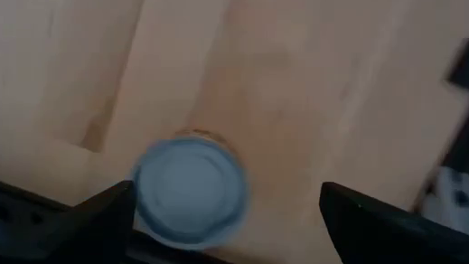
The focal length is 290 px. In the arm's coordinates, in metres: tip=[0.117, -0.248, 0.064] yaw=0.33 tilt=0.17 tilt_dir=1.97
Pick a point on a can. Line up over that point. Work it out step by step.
Can: at (188, 193)
Where the gripper would land: (226, 166)
Offset right in the image ~ -0.021 m
Offset up in the image ~ -0.016 m
Image right, in the arm's axes = (cos(yaw), sin(yaw)) = (cos(0.33), sin(0.33)) = (0.946, 0.324)
Image up, in the arm's axes = (-sin(yaw), cos(yaw)) = (-0.324, 0.946)
Move = offset right * image right + offset up * image up = -0.021 * (0.946, 0.324) + (-0.016) * (-0.324, 0.946) = (-0.015, -0.022) m
New position = tip + move = (0.117, -0.248) + (-0.015, -0.022) = (0.102, -0.270) m
Distance to move = sqrt((-0.015)**2 + (-0.022)**2) = 0.027 m
Lined up already (within 0.02 m)? 0.027 >= 0.02, so no
